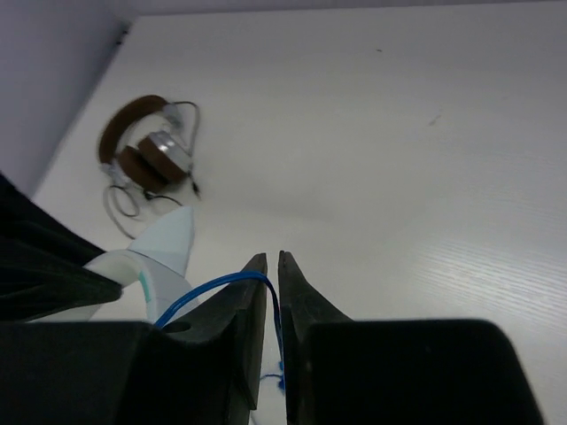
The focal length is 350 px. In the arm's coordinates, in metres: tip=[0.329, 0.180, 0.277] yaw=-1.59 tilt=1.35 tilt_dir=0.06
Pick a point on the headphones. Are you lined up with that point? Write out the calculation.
Headphones: pixel (160, 163)
Spot straight below the gripper: (364, 335)
Gap right in the image ≈ -0.240 m
Gap up in the image ≈ 0.227 m
Image right, in the arm's axes = (cos(yaw), sin(yaw)) = (cos(-1.59), sin(-1.59)) = (-0.019, -1.000)
Image up, in the arm's axes = (-sin(yaw), cos(yaw)) = (1.000, -0.019)
Move = gap right * image right + gap up * image up = -0.240 * (-0.019, -1.000) + 0.227 * (1.000, -0.019) = (0.232, 0.236) m
Goal = tip + move = (0.329, 0.180) + (0.232, 0.236) = (0.561, 0.416) m
Length of the move = sqrt(0.232^2 + 0.236^2) = 0.331 m
Lined up (within 0.02 m)? 0.331 >= 0.02, so no
